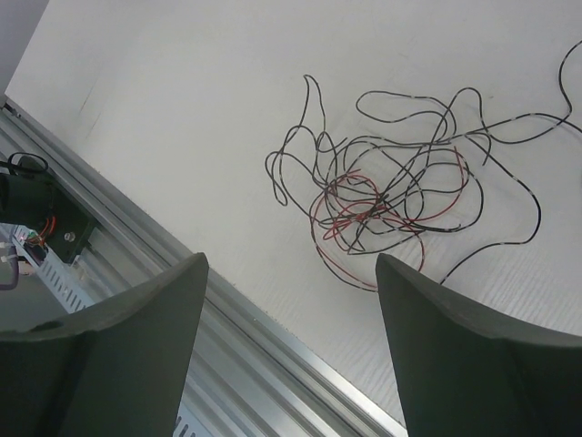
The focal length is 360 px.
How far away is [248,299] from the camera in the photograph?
35.1 cm

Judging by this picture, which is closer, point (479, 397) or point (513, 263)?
point (479, 397)

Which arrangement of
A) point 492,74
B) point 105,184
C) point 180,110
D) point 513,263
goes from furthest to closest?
point 105,184
point 180,110
point 492,74
point 513,263

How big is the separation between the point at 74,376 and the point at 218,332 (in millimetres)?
312

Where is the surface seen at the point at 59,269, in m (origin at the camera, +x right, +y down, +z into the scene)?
(-0.314, 0.069, 0.463)

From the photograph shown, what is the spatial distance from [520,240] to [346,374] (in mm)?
179

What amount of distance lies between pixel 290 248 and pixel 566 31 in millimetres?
292

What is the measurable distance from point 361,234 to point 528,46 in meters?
0.208

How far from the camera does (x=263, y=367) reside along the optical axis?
1.091 feet

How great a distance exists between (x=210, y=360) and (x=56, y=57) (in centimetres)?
51.0

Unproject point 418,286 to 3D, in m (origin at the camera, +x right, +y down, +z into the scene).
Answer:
(0.037, 0.020, 0.105)

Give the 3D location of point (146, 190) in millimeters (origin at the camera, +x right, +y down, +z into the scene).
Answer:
(-179, -34, 424)

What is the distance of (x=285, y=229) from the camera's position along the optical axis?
34.7 centimetres

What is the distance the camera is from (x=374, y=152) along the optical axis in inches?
12.82

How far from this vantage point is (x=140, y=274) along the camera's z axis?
0.408m

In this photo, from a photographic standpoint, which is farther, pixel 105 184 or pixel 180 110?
pixel 105 184

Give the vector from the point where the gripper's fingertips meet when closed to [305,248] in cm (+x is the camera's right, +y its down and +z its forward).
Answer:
(1.1, 1.0, 18.8)

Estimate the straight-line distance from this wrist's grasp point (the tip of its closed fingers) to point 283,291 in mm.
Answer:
197

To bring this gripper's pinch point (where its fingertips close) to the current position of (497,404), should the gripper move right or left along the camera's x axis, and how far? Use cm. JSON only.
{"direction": "right", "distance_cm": 3.8}

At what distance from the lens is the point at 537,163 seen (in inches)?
10.86

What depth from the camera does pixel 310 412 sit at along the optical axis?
1.016 ft

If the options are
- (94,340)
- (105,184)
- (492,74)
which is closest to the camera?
(94,340)

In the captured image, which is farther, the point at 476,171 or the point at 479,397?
the point at 476,171

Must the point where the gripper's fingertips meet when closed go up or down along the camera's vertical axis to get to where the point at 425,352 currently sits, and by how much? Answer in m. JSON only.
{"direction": "down", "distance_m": 0.019}

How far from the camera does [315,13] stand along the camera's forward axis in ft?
1.225

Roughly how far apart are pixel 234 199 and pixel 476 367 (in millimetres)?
325

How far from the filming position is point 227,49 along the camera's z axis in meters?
0.409
